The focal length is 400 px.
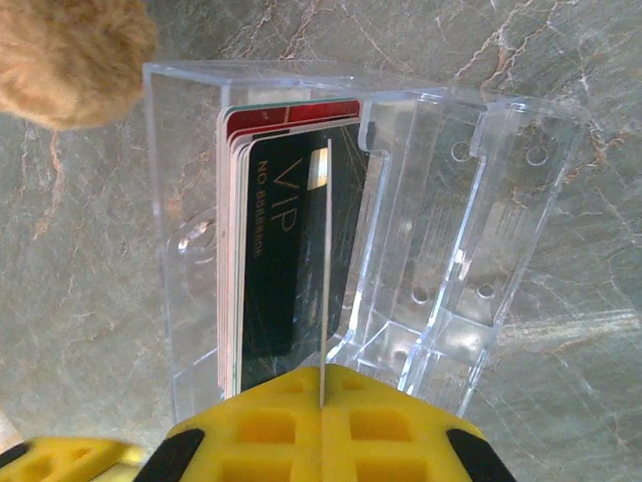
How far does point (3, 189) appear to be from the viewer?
0.334 metres

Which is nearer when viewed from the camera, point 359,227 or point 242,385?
point 242,385

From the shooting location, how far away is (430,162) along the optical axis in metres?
0.166

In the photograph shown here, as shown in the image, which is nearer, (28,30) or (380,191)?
(28,30)

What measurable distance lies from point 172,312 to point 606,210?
0.269 meters

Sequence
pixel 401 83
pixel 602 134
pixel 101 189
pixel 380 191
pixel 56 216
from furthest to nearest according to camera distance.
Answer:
pixel 56 216, pixel 101 189, pixel 380 191, pixel 401 83, pixel 602 134

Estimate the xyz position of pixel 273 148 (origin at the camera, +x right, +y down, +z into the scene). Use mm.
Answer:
(-11, -22, 92)

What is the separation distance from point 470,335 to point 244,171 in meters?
0.148

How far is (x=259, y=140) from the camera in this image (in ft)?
0.289

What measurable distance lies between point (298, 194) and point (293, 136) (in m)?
0.016

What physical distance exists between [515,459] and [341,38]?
8.76 inches

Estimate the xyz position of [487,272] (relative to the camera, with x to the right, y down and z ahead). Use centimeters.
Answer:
(7.3, 1.4, 17.3)

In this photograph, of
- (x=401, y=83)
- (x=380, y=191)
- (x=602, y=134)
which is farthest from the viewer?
(x=380, y=191)

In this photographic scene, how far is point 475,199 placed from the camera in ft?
0.535

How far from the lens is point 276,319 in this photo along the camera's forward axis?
0.119m

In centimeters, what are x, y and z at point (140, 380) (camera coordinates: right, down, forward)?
(-16.1, 12.4, 35.2)

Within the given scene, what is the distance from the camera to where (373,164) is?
0.176 m

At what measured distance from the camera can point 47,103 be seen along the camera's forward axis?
11.6cm

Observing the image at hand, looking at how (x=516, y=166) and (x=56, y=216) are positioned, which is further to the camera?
(x=56, y=216)

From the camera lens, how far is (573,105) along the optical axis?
0.136 m

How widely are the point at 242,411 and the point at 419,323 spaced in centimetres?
14.4

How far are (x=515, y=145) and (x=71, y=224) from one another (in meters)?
0.314

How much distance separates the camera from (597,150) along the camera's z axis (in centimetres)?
13.8
